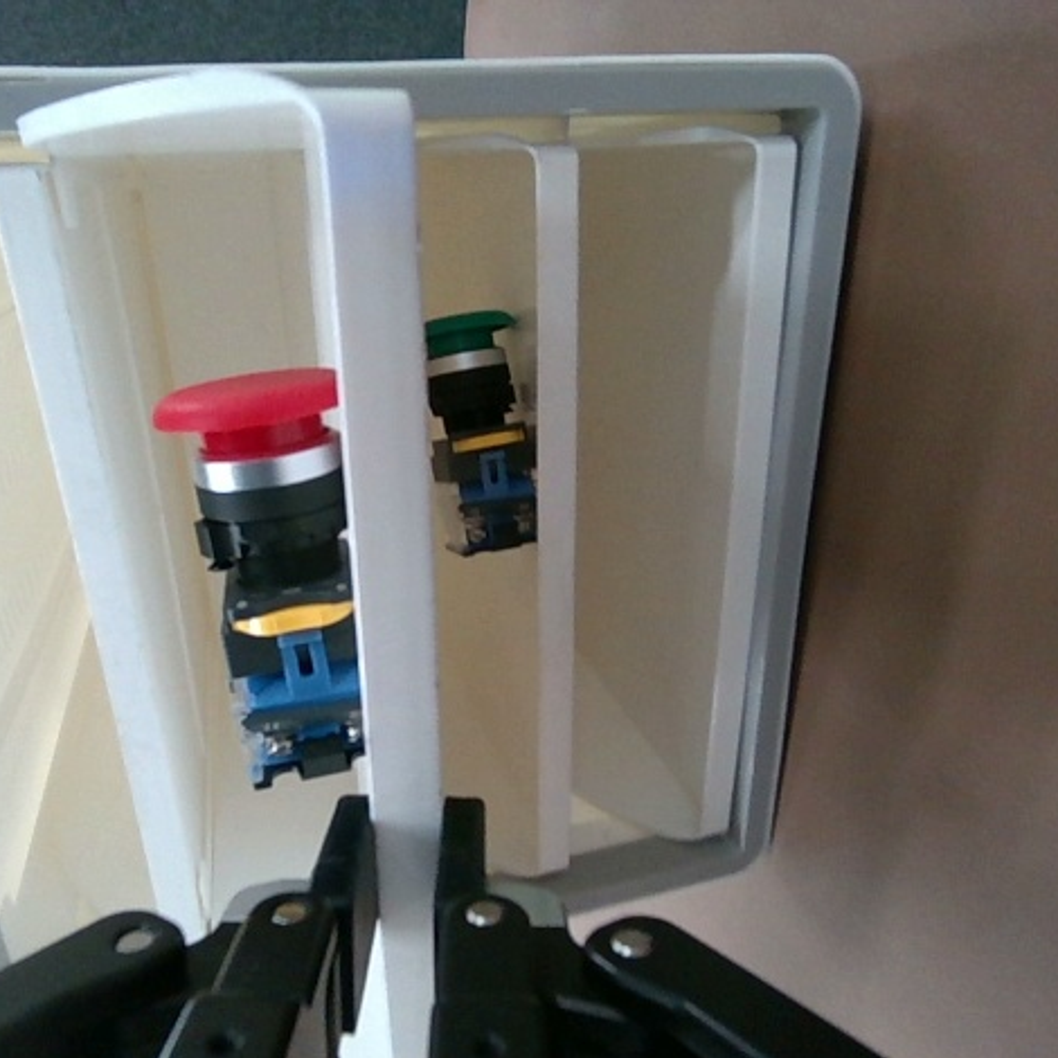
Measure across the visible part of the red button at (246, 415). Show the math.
Physical span ~ 1.6 cm
Opposite edges: (241, 377), (252, 457)
Span in the image = sqrt((252 - 241)**2 + (457 - 377)**2) = 81 px
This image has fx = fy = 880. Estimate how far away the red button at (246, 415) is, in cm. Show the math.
Distance from the camera = focal length * physical span / span in the image = 880 * 1.6 / 81 = 17.4 cm
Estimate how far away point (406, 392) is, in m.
0.129
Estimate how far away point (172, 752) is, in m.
0.265
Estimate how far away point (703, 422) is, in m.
0.296
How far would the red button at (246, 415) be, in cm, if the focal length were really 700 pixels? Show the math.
Distance from the camera = focal length * physical span / span in the image = 700 * 1.6 / 81 = 13.8 cm
